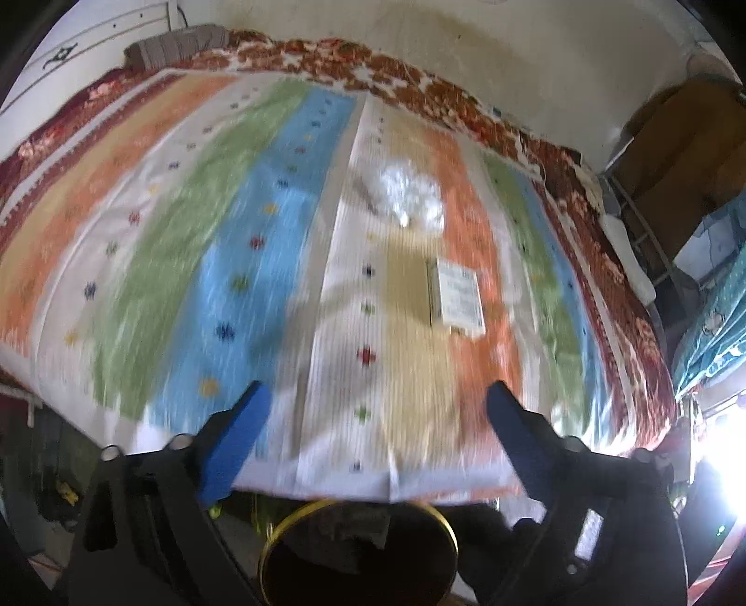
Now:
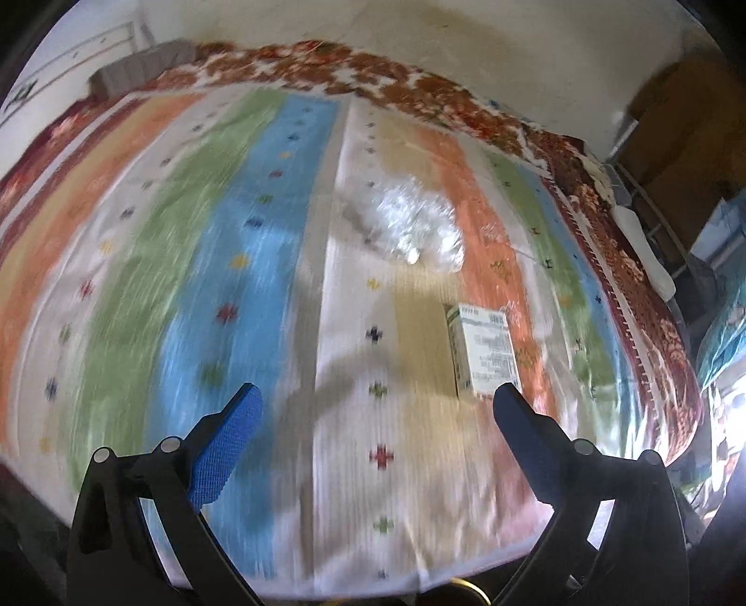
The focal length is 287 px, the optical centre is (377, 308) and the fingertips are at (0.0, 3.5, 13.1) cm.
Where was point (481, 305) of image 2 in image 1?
[456, 263]
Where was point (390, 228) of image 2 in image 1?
[388, 195]
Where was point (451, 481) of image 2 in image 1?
[421, 389]
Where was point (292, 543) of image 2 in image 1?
[284, 422]
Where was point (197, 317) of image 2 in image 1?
[233, 243]
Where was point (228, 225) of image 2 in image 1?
[261, 183]
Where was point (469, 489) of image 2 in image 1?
[436, 400]
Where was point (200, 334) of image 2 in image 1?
[234, 255]
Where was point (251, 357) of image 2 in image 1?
[273, 275]
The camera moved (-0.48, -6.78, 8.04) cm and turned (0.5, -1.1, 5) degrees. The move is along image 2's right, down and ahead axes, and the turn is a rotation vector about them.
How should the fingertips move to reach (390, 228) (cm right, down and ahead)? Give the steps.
Same point in image 1: (388, 195)
Lens distortion: too large to triangulate
Depth ≈ 28.7 cm
Right of the camera ≈ 1.4 cm
Down from the camera ≈ -8.2 cm
From the fingertips = (right, down, depth) - fingertips = (1.4, -8.2, 28.7) - (0.0, 3.5, 13.1) = (1.4, -11.7, 15.6) cm
Between the fingers? no
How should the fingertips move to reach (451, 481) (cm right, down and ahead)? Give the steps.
Same point in image 1: (421, 389)
Lens distortion: too large to triangulate
Depth ≈ 21.3 cm
Right of the camera ≈ 6.5 cm
Down from the camera ≈ 15.3 cm
From the fingertips = (right, down, depth) - fingertips = (6.5, 15.3, 21.3) - (0.0, 3.5, 13.1) = (6.5, 11.8, 8.2) cm
Between the fingers? no
